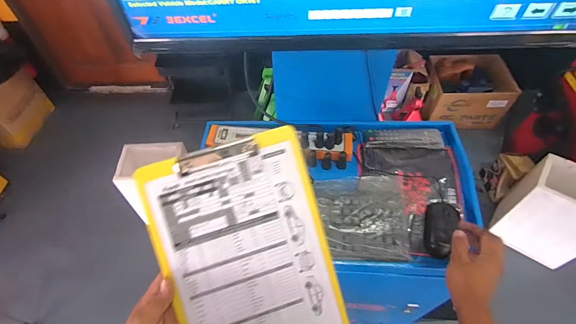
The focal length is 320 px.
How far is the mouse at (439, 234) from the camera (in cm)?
64.5
